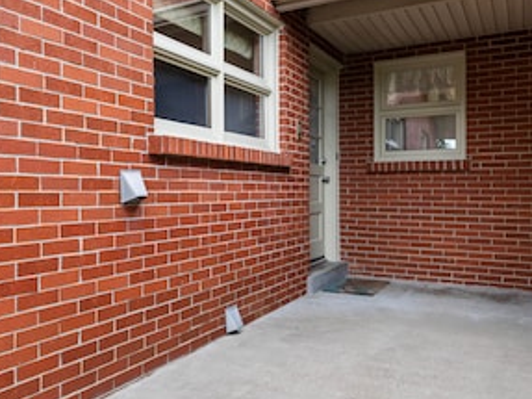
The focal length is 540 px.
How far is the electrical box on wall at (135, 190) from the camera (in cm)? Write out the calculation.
Opposite edges: (133, 169), (133, 206)
Physical span ~ 17.5 cm
Span in pixels = 206 - 169 = 37 px
Distance = focal length * physical span / span in pixels = 540 * 17.5 / 37 = 255.4 cm
